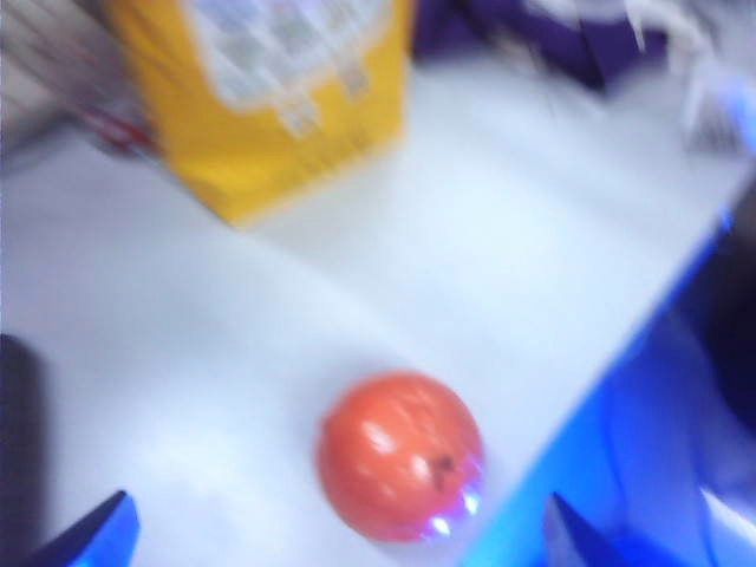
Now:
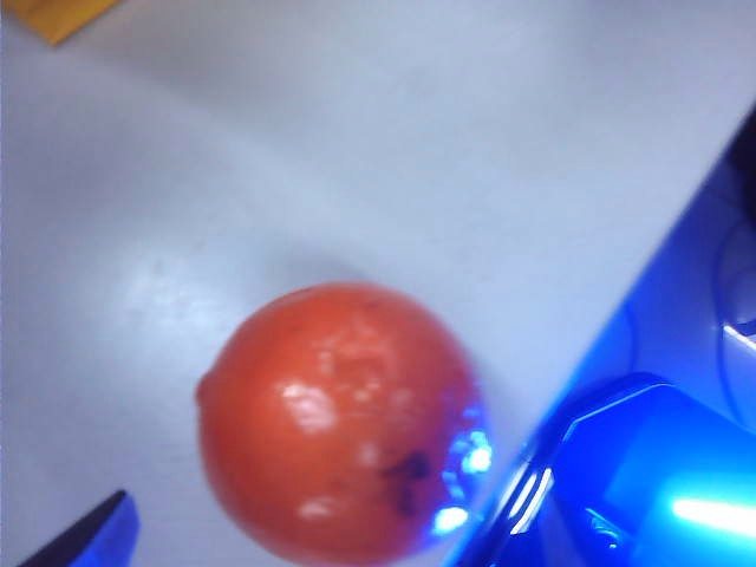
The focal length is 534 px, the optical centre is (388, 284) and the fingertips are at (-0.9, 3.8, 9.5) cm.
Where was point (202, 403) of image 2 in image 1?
[327, 426]
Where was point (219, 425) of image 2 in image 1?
[337, 441]
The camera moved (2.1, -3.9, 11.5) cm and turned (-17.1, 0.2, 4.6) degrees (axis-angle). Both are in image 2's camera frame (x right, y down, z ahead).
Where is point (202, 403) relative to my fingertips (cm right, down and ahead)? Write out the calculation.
In image 1: (327, 426)
Lens distortion: small
With the camera's turn undone = (327, 426) rotated by (17.1, -0.2, -4.6) degrees = (332, 268)
Parallax in y = 268 - 403 = -135 px
Pixels from centre = 268 - 284 = -16 px
Depth = (focal length * move down - pixels from centre * move ahead) / parallax = (534 * (-3.9) - (-16) * 11.5) / (-135) = (-2082.6 - (-184)) / (-135) = -1898.6 / (-135) = 14.1 cm
Right of the camera = (x - centre x) * depth / focal length = (202 - 388) * 14.1 / 534 = -4.9 cm
Down from the camera = (y - centre y) * depth / focal length = (403 - 284) * 14.1 / 534 = 3.1 cm
From the fingertips = (right, down, depth) - fingertips = (-4.9, 3.1, 14.1) - (-0.9, 3.8, 9.5) = (-4.0, -0.7, 4.6) cm
If I closed now, would that point be between the fingertips? no
